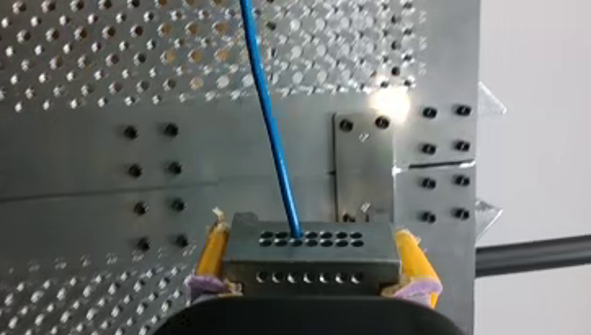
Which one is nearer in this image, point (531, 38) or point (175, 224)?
point (175, 224)

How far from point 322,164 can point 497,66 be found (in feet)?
0.64

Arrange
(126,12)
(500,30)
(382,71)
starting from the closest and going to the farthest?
(126,12), (382,71), (500,30)

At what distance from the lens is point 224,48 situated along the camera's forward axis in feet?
1.25

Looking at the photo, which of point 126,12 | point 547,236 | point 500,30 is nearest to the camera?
point 126,12

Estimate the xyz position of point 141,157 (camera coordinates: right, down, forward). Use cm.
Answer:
(-12.1, -0.8, 39.0)

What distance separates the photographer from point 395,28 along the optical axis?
394 mm

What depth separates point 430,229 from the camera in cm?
42.9

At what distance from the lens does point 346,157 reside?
1.329 feet

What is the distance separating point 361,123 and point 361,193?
59 mm

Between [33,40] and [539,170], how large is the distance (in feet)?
1.50

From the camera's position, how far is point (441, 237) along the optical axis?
1.415 feet

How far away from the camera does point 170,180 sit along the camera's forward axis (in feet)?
1.30

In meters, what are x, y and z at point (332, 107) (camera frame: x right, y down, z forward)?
(0.030, -0.049, 0.400)

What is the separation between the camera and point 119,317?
411 millimetres

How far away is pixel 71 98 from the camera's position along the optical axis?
376 millimetres

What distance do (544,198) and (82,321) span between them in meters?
0.44

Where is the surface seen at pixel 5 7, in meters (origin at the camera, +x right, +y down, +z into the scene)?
(-0.208, -0.115, 0.360)

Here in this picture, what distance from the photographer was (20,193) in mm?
384

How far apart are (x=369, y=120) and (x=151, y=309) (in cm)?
24.0

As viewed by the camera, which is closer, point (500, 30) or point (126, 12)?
point (126, 12)

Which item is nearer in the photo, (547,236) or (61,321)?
(61,321)

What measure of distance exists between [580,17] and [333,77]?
258mm
